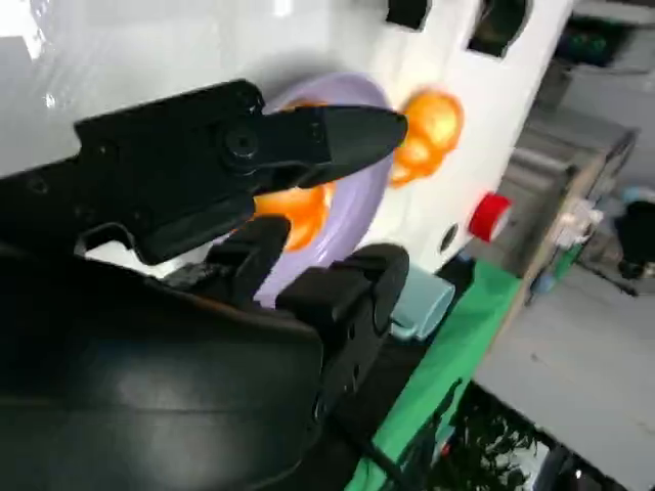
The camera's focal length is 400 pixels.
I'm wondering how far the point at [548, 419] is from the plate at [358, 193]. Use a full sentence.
A string stretched from the plate at [358, 193] to the point at [548, 419] would measure 278.8 cm.
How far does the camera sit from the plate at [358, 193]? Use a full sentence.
Along the camera's viewing axis, the plate at [358, 193] is 37.4 cm out.
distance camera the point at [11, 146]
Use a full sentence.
The point at [11, 146] appears at a camera distance of 16.3 cm.
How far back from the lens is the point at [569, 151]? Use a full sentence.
The point at [569, 151] lies at roughly 184.0 cm from the camera.
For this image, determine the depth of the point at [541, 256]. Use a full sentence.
The point at [541, 256] appears at a camera distance of 182.7 cm.
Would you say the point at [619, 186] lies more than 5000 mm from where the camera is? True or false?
False
